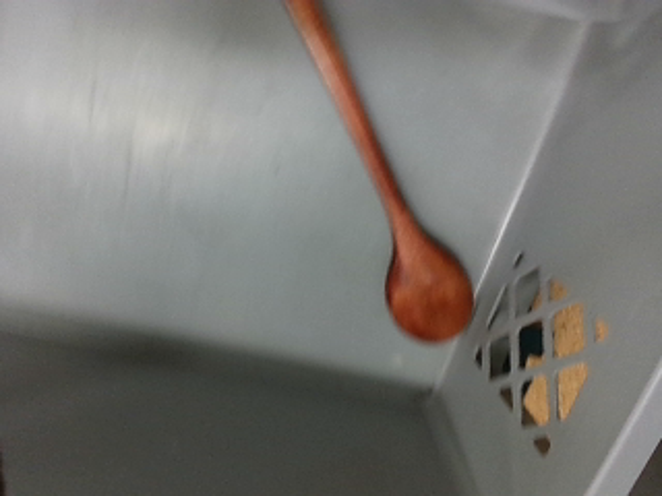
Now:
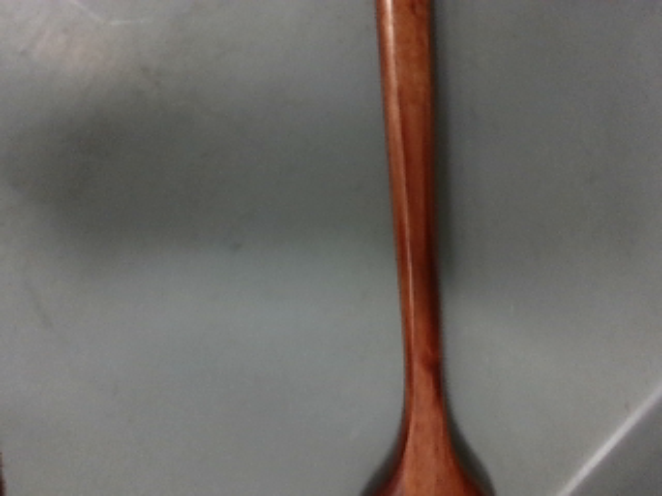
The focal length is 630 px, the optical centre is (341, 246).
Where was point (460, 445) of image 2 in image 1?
[428, 232]
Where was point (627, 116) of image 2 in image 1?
[448, 30]
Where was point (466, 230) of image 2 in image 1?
[388, 117]
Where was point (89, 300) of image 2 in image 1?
[217, 215]
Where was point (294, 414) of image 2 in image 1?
[336, 242]
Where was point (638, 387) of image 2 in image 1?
[511, 169]
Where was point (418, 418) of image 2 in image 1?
[397, 220]
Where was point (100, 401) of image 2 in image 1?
[238, 265]
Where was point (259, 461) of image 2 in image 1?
[327, 273]
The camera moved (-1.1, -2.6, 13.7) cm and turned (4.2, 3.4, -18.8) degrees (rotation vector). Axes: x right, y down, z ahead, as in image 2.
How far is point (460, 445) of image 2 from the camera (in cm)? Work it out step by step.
Match in image 1: (428, 232)
Lens distortion: small
Corrected for the turn = (428, 232) rotated by (-4.2, -3.4, 18.8) degrees = (383, 300)
Parallax in y = 300 - 445 = -145 px
Pixels from centre = 300 - 246 = 54 px
Depth = (focal length · move down - pixels from centre · move ahead) / parallax = (630 · (-2.6) - 54 · 13.7) / (-145) = (-1638 - 739.8) / (-145) = -2377.8 / (-145) = 16.4 cm
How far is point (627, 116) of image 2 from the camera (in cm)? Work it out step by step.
Match in image 1: (448, 30)
Lens distortion: small
Corrected for the turn = (448, 30) rotated by (-4.2, -3.4, 18.8) degrees = (463, 120)
Parallax in x = 463 - 627 = -164 px
Pixels from centre = 463 - 341 = 122 px
Depth = (focal length · move right - pixels from centre · move ahead) / parallax = (630 · (-1.1) - 122 · 13.7) / (-164) = (-693 - 1671.4) / (-164) = -2364.4 / (-164) = 14.4 cm
